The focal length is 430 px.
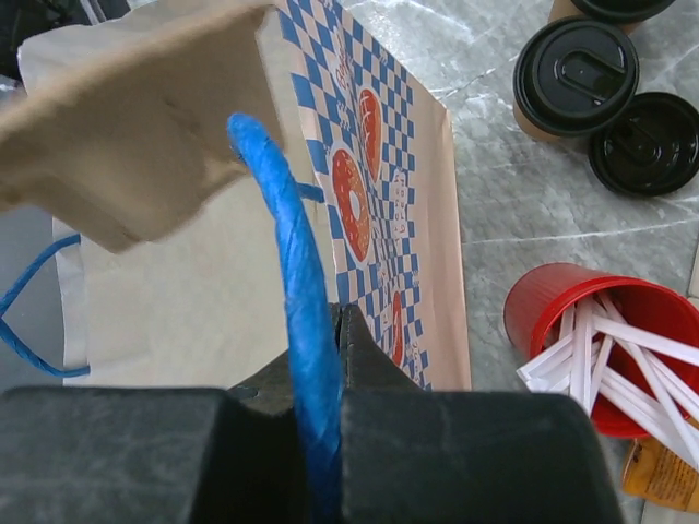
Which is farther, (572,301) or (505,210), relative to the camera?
(505,210)

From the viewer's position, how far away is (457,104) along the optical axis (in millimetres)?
430

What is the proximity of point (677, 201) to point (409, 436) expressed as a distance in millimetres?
476

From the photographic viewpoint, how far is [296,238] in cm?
7.8

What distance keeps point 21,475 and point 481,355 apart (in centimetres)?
44.5

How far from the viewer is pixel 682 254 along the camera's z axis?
40.0 centimetres

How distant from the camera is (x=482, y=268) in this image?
435mm

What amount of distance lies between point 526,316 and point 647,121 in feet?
0.699

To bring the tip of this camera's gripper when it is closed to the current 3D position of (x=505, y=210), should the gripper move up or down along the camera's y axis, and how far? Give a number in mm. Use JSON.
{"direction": "up", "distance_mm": 68}

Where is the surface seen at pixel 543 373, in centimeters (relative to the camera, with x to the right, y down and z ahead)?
(11.0, 6.7, 25.2)

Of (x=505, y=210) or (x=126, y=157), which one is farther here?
(x=505, y=210)

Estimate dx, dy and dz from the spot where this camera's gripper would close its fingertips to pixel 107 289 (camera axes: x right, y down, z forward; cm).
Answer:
(-13.3, -0.2, 8.7)

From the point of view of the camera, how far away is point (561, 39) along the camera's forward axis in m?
0.318

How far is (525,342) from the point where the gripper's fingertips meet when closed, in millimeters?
226

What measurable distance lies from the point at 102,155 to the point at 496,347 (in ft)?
1.282

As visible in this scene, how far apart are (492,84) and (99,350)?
1.318ft

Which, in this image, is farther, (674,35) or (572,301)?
(674,35)

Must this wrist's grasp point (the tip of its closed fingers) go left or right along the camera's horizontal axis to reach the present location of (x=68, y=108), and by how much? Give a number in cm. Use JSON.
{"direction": "left", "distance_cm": 8.5}

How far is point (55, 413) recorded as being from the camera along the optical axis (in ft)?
0.108

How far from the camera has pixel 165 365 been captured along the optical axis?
0.268 m

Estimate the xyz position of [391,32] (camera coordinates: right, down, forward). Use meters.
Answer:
(0.035, -0.233, 0.437)

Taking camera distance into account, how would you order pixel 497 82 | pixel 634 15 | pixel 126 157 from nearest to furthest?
pixel 126 157 < pixel 634 15 < pixel 497 82

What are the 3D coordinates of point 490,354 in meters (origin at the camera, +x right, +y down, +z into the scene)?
(0.137, 0.097, 0.438)

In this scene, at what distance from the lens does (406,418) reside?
0.032m

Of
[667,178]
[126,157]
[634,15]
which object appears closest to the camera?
[126,157]

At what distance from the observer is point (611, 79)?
312 millimetres

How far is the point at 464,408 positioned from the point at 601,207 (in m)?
0.445
